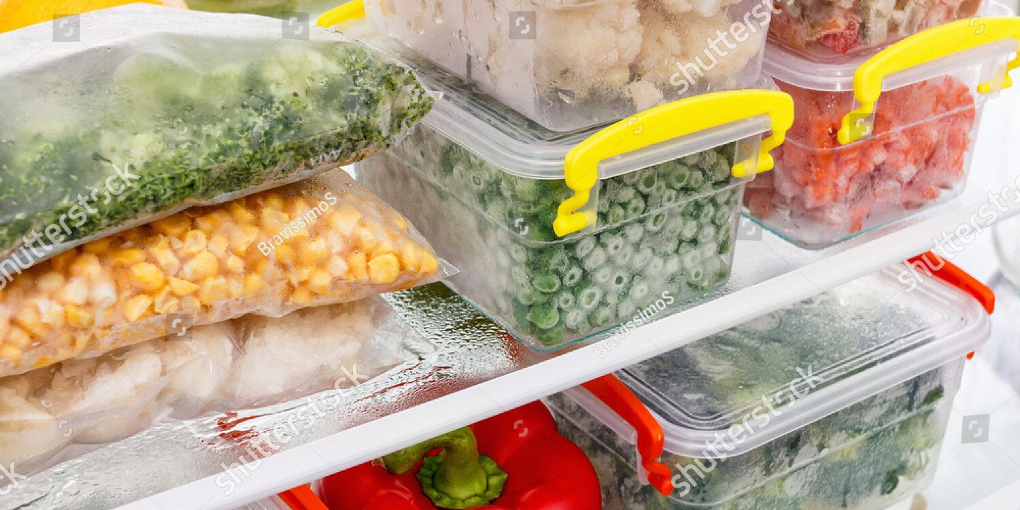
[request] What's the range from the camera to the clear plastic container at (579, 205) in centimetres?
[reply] 57.5 cm
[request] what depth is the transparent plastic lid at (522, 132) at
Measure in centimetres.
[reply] 58.3 cm
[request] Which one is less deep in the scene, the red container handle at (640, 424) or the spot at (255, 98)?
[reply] the spot at (255, 98)
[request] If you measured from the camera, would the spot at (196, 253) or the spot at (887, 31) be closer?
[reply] the spot at (196, 253)
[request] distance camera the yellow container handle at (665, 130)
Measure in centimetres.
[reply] 58.0 cm
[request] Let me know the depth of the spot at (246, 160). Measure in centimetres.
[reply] 54.0 cm
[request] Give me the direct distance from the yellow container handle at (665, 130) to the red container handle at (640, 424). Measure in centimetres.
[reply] 15.4 cm
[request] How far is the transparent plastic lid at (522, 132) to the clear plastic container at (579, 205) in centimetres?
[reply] 3.9 cm
